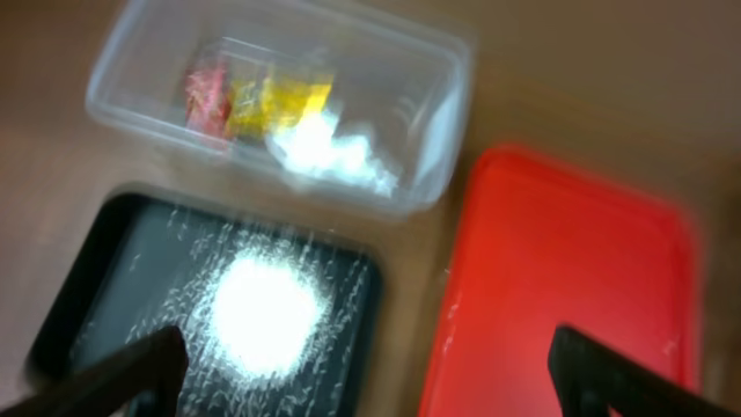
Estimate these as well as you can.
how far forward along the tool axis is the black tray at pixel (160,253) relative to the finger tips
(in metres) around 0.238 metres
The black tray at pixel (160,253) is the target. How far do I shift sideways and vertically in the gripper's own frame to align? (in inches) left 8.1 inches, then down 5.0 inches
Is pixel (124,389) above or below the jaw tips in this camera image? below
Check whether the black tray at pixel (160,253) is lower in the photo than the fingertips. no
